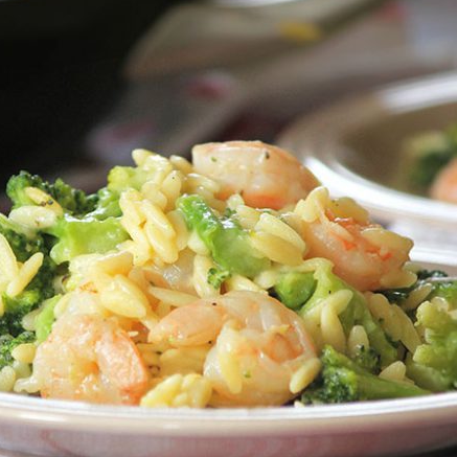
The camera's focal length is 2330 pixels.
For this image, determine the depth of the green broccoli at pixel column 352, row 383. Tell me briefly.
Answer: Maybe 718 mm.
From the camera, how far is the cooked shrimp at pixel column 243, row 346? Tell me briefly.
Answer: About 716 mm from the camera.
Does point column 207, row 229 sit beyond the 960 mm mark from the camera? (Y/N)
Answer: N
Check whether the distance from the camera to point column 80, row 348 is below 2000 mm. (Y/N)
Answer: Y
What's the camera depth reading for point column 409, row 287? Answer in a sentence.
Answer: It's roughly 786 mm from the lens.
